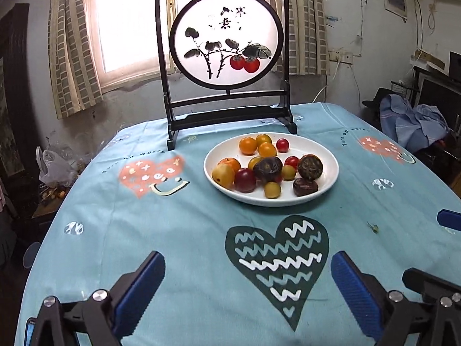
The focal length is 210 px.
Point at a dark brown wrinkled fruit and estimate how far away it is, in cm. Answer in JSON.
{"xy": [310, 165], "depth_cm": 31.8}
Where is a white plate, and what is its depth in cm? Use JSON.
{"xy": [300, 145], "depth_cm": 45.6}
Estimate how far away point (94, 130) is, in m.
1.003
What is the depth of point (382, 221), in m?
0.284
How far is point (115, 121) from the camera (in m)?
1.017
